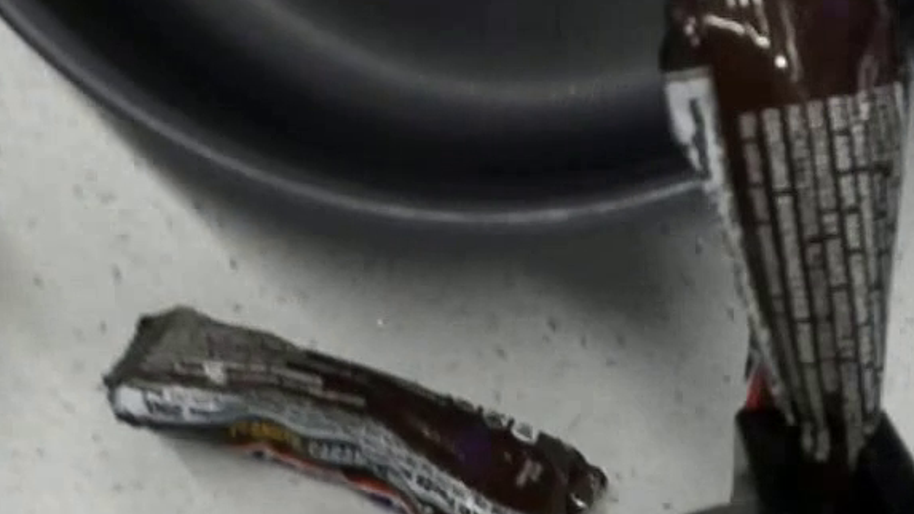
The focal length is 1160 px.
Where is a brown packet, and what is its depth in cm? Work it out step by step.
Location: (461, 468)
Edge pixels: (126, 351), (580, 513)
Span in the image = sqrt((580 - 126)**2 + (513 - 351)**2) = 482 px
Actual span ~ 12.1 cm
Distance = focal length * actual span / span in the image = 1160 * 12.1 / 482 = 29.1 cm
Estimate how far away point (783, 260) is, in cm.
14.1
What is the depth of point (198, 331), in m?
0.29
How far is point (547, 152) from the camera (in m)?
0.28
